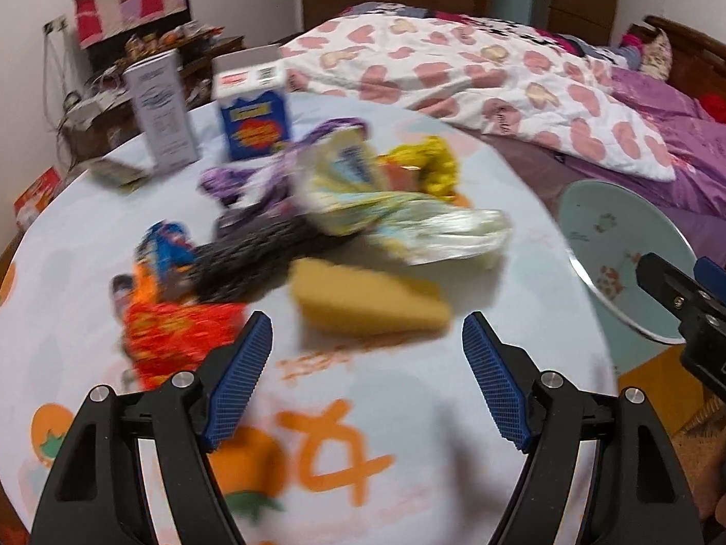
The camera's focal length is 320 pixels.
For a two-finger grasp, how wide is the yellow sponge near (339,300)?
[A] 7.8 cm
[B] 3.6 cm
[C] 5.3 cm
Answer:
[B]
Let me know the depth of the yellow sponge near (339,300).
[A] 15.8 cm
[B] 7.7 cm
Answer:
[A]
